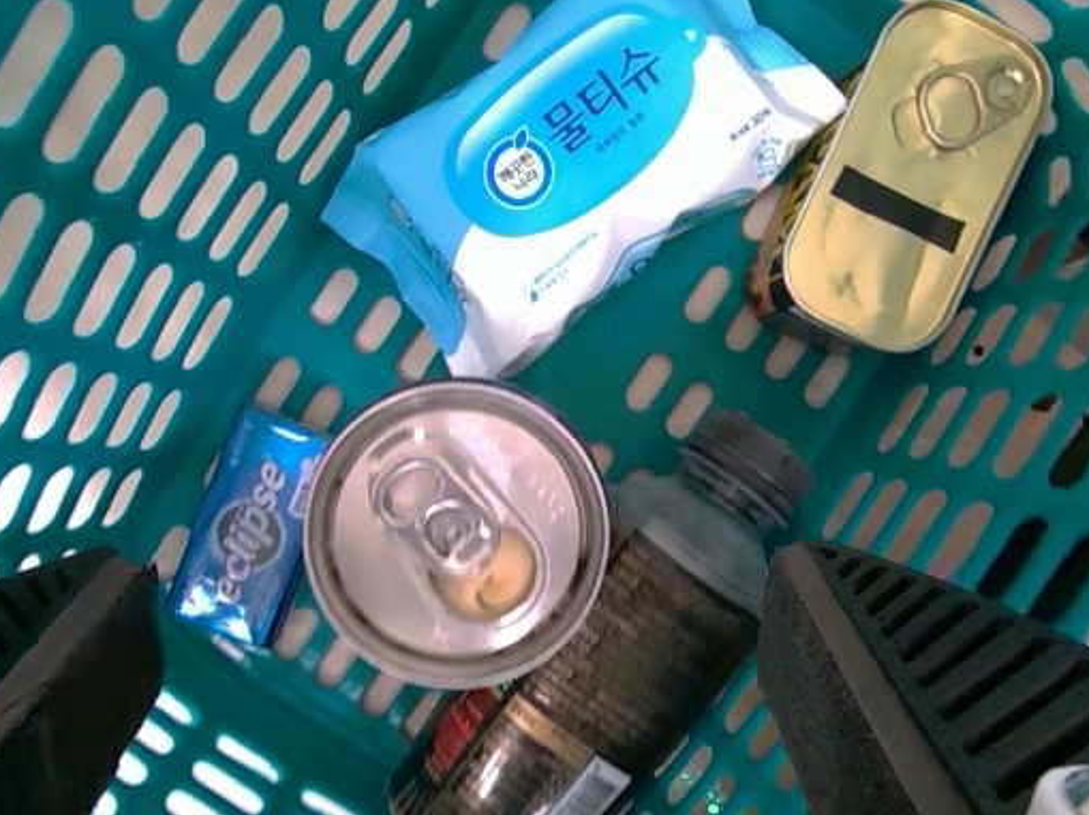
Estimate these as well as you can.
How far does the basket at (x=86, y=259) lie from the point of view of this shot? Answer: ~19.3 cm
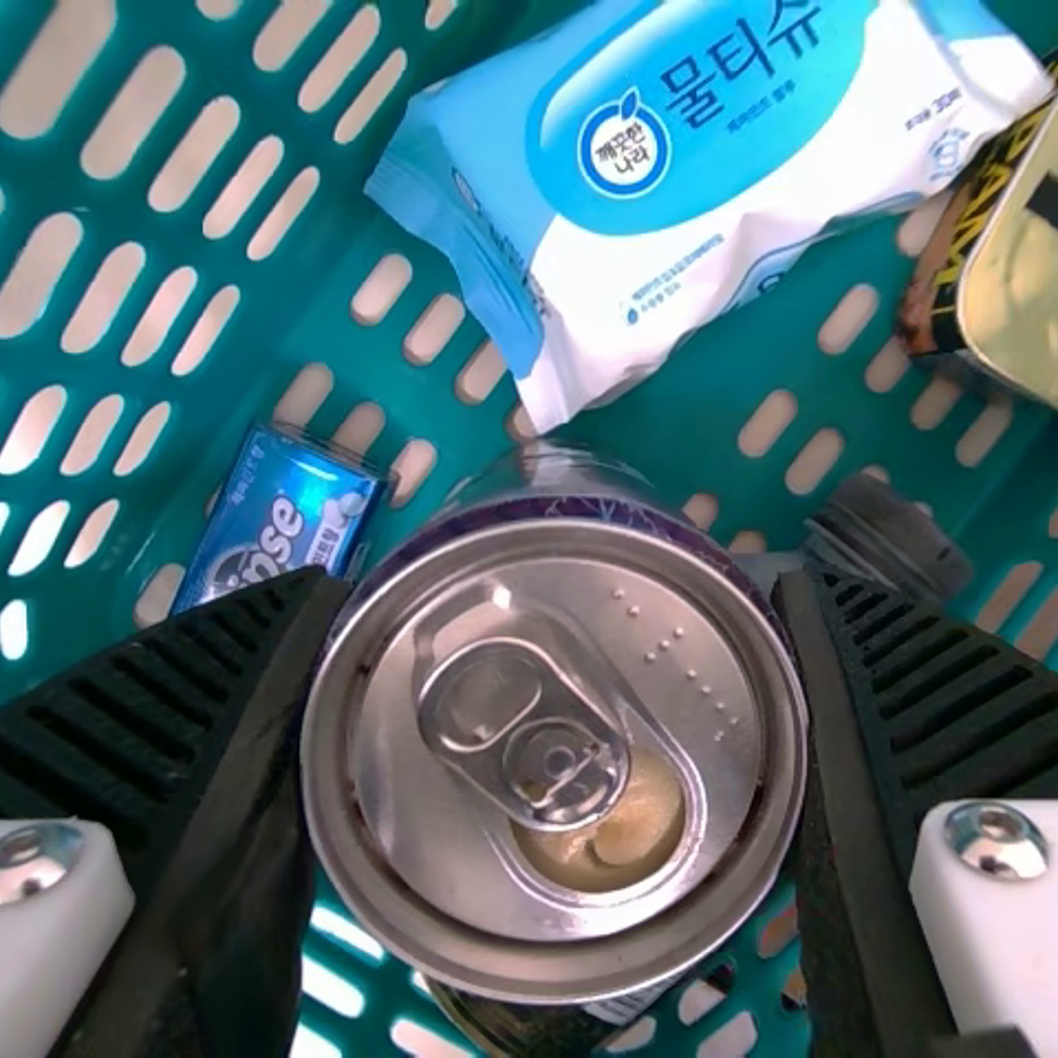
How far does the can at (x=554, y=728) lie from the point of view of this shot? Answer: ~9.3 cm
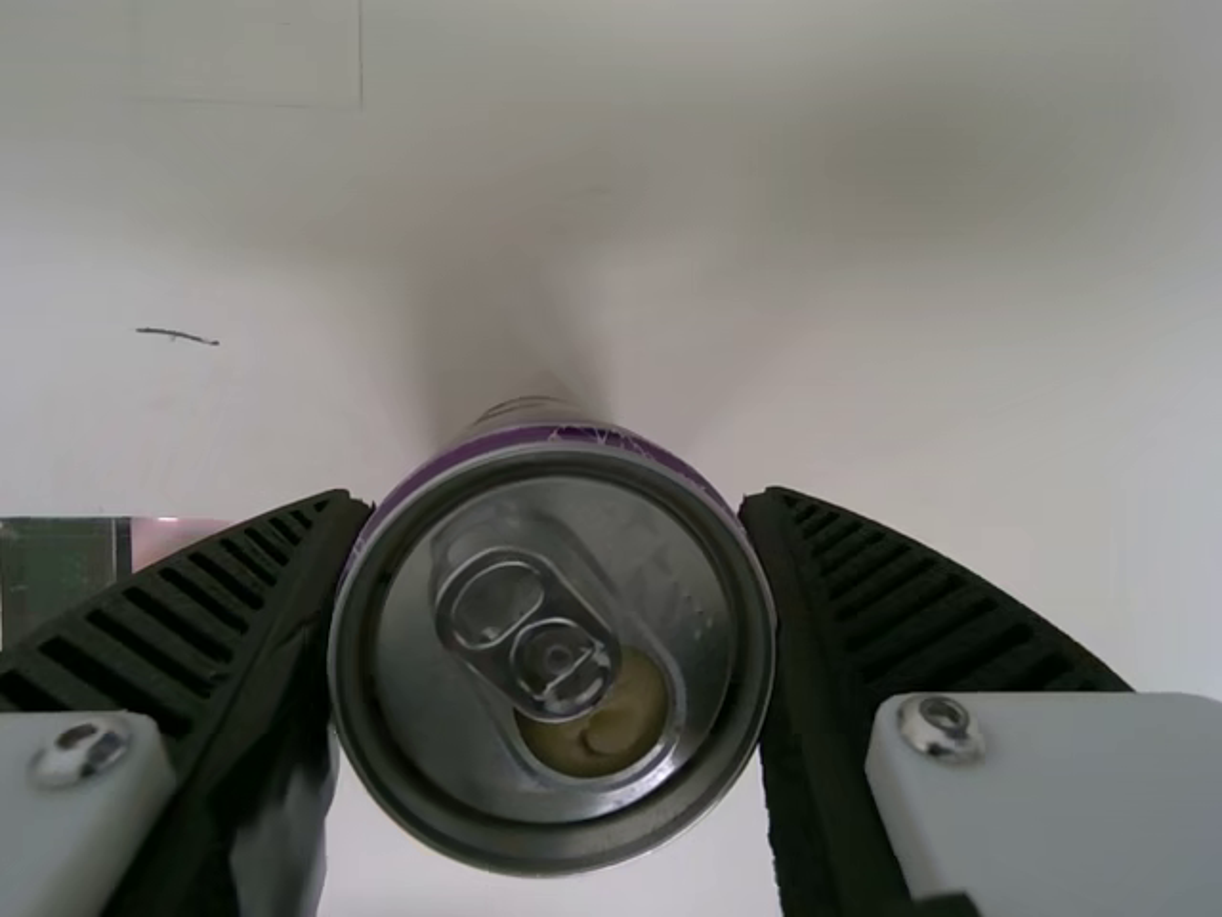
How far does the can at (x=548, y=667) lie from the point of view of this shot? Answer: ~9.3 cm
